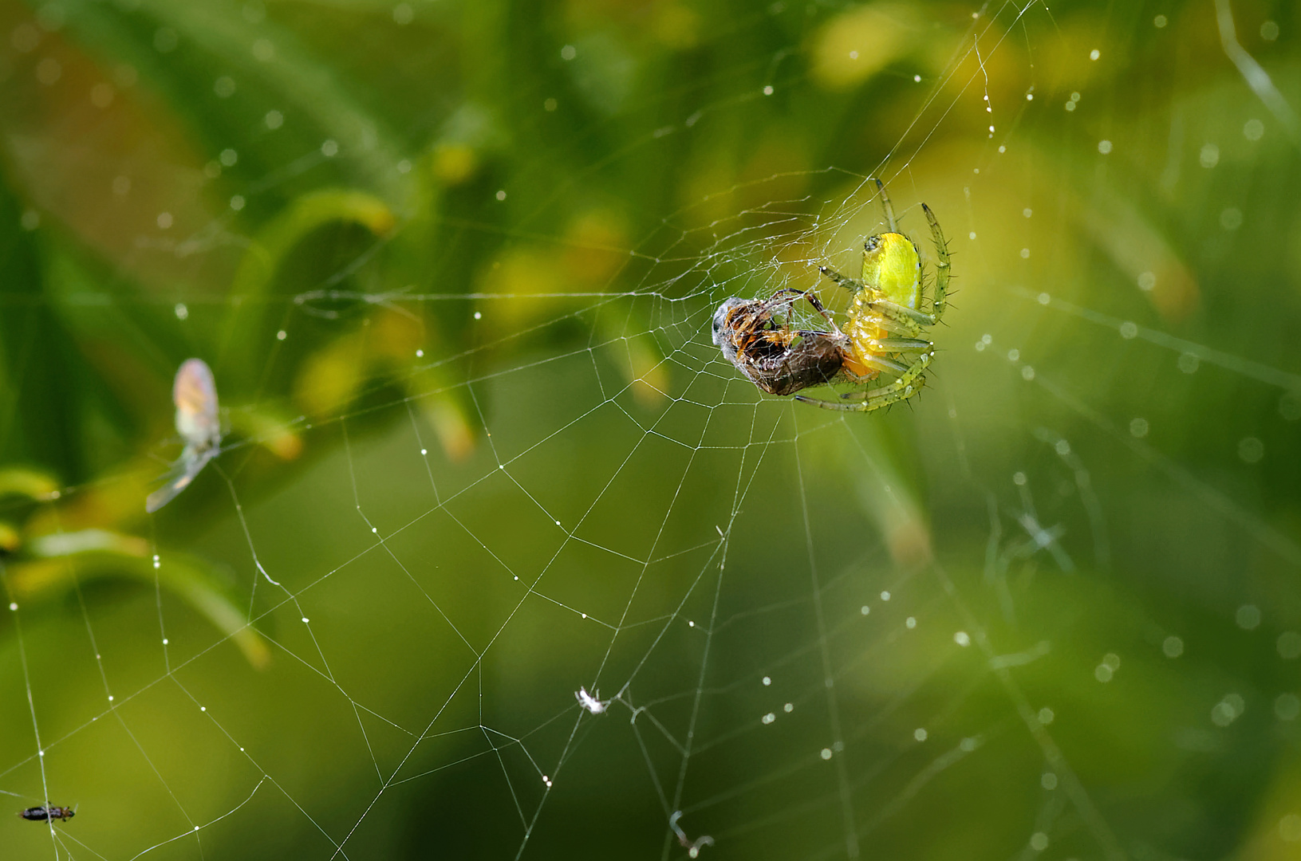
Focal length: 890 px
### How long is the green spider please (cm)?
1.1cm

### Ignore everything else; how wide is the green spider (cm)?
0.7cm

